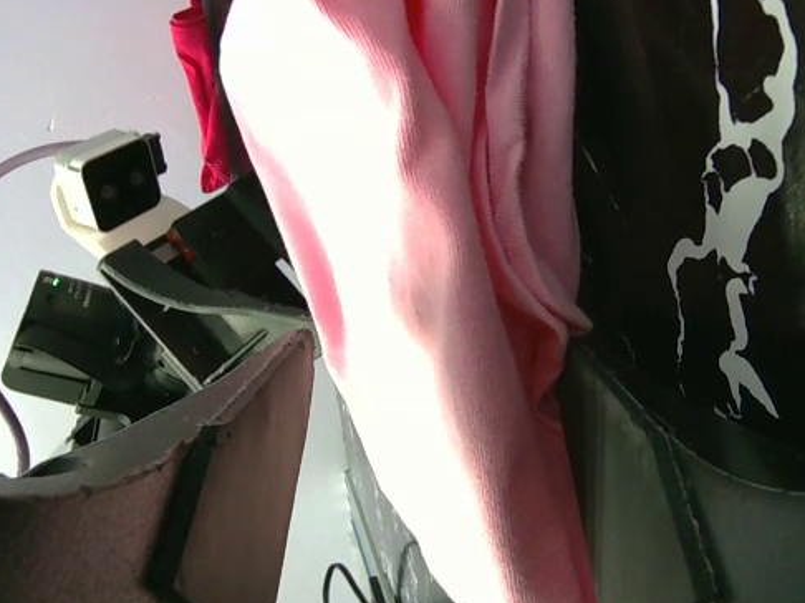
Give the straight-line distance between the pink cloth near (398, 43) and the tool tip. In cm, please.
6.7

